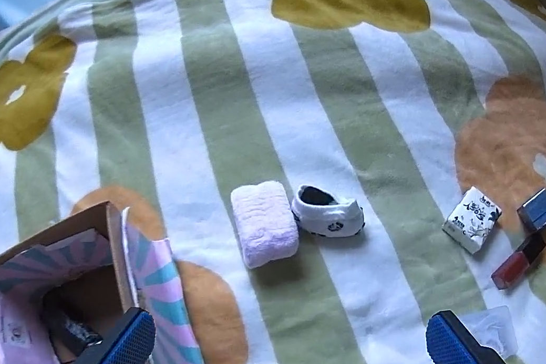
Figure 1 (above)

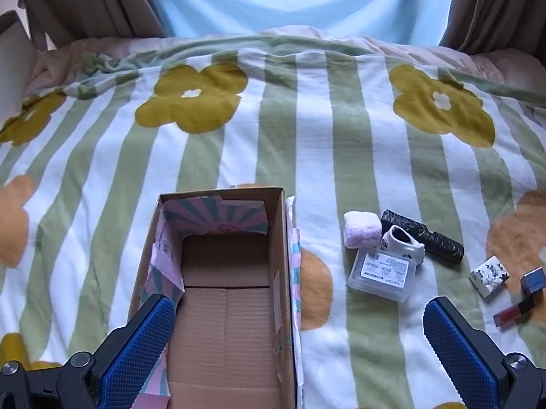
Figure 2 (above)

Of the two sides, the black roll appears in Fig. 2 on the right.
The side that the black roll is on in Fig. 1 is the left.
